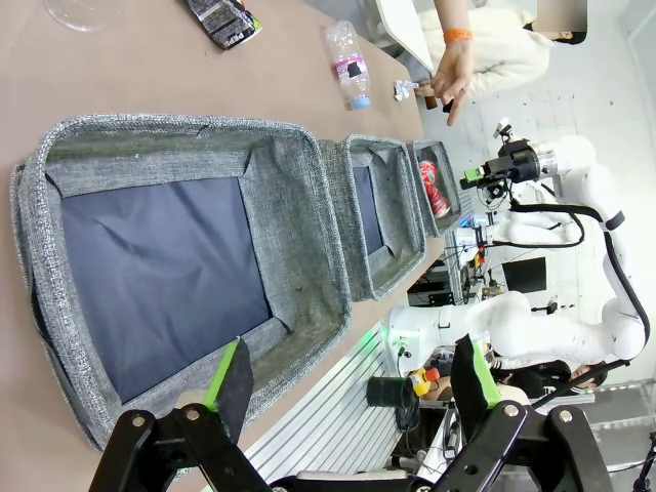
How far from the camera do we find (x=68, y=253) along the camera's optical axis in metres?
0.220

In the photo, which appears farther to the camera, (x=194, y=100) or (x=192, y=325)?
(x=194, y=100)

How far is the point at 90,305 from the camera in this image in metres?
0.232

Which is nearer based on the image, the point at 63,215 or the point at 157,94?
the point at 63,215

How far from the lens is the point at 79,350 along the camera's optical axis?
152 mm

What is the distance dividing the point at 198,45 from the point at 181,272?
0.251m

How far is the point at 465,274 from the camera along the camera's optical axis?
87.03 inches

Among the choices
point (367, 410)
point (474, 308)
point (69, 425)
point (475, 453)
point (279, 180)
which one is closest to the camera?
point (475, 453)

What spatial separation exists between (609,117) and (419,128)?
9.516ft

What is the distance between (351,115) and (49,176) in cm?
55.8

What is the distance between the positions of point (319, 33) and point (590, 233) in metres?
3.252

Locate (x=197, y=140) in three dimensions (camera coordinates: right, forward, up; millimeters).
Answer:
(-115, 295, 95)

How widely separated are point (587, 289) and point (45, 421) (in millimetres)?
3792

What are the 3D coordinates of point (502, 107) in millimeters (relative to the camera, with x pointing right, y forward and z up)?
(1612, 3060, 1357)

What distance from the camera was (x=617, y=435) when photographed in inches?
92.77

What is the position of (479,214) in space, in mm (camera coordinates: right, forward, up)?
(999, 2369, 249)

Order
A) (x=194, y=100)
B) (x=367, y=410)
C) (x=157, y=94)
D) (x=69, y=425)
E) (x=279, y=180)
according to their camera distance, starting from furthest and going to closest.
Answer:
(x=367, y=410) > (x=279, y=180) > (x=194, y=100) > (x=157, y=94) > (x=69, y=425)

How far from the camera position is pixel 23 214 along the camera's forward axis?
16.8 cm

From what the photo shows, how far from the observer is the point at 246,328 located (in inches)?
14.66

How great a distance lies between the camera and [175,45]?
12.76 inches

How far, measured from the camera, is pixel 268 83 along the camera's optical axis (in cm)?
45.5

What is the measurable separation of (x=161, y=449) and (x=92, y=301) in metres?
0.198

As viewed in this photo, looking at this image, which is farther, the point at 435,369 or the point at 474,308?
the point at 435,369
